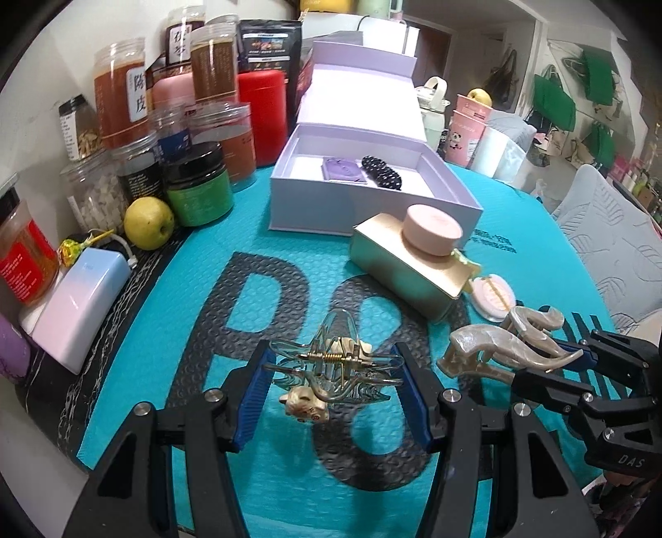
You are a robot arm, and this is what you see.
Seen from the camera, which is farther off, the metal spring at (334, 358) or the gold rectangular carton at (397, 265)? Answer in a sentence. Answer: The gold rectangular carton is the farther one.
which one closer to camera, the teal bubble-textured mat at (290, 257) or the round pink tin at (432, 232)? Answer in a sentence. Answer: Pretty sure it's the round pink tin.
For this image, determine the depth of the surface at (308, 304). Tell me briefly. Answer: Somewhere near 197 mm.
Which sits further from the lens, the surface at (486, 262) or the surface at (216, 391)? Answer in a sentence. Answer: The farther one is the surface at (486, 262).
